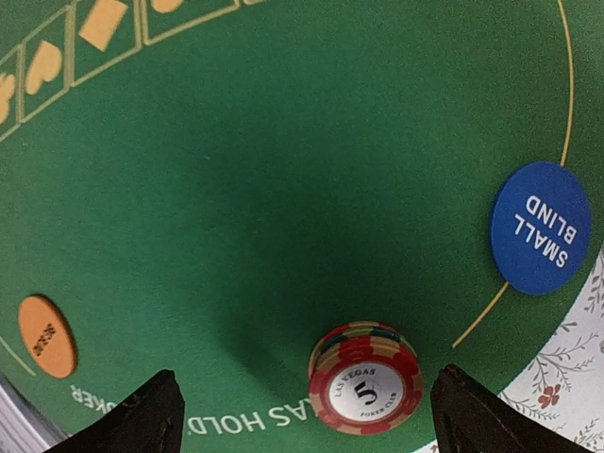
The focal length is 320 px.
From the orange button seen at (47, 335), the jaws are off to the right as seen in the photo.
Side of the blue button seen at (542, 212) the gripper is on (as seen in the image): left
The way the blue button seen at (542, 212) must go, vertically in the frame, to land at the orange button seen at (47, 335) is down.
